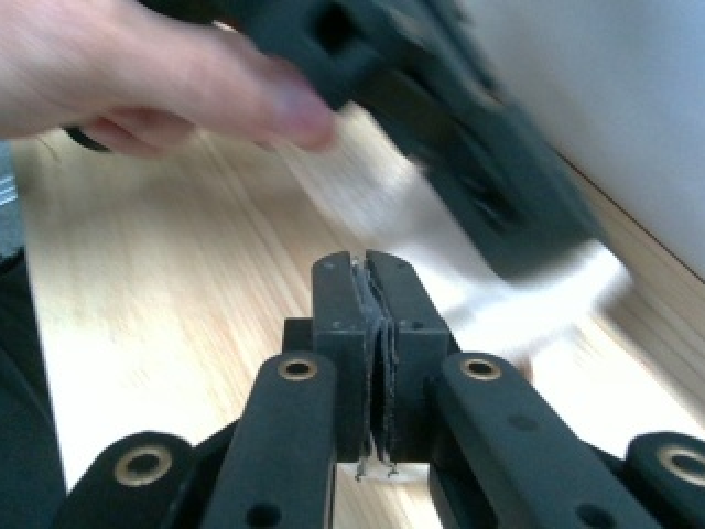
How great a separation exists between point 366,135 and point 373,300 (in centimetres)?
12.1

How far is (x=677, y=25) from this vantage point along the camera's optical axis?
111mm

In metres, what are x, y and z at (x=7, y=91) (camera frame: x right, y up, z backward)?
(-0.083, 0.042, -0.109)

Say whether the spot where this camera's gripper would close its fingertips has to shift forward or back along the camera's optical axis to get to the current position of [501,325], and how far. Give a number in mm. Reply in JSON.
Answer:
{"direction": "forward", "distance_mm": 19}

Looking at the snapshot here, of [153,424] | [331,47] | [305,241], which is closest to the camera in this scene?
[331,47]

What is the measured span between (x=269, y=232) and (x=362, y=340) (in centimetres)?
10.7

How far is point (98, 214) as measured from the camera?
18.9cm

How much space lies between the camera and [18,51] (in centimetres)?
10.2

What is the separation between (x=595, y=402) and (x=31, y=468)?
0.222 m

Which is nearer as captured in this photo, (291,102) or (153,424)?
(291,102)

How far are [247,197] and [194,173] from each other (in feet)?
0.097

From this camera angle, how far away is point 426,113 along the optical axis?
0.308 ft

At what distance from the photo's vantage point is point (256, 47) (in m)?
0.088

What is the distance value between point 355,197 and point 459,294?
59mm

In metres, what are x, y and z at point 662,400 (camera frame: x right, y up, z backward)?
(0.081, -0.035, -0.131)

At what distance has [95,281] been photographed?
0.170m

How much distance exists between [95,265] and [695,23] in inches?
7.50

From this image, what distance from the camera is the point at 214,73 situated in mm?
96

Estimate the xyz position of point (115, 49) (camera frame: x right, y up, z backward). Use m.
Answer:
(-0.050, 0.045, -0.097)

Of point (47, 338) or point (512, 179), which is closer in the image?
point (512, 179)

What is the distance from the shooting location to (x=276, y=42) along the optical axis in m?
0.086

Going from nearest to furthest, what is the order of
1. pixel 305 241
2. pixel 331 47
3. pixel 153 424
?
pixel 331 47 → pixel 153 424 → pixel 305 241

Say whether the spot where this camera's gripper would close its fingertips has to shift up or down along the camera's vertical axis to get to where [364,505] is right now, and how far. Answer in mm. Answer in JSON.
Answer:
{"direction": "down", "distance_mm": 55}

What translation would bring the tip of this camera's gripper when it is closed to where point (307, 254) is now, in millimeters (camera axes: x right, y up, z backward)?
(-16, 10, -55)

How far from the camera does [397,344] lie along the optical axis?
0.075 metres

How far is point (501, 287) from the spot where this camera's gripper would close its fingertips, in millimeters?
50

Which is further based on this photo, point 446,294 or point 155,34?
point 446,294
